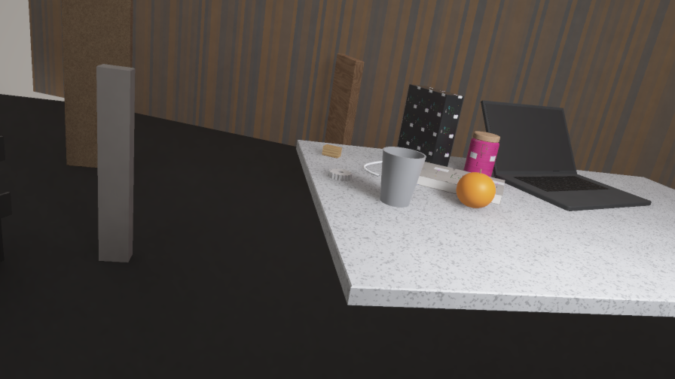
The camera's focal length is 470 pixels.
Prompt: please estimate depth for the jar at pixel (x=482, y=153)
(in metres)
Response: 1.23 m.

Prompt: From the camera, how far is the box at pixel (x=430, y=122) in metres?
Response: 1.26 m.

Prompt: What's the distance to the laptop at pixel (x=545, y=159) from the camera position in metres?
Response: 1.38 m.

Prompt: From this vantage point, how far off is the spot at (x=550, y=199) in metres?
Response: 1.13 m.

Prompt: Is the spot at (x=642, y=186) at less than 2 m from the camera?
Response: Yes.

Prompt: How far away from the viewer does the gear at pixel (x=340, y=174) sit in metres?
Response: 1.05 m.

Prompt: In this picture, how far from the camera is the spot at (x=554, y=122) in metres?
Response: 1.44 m.

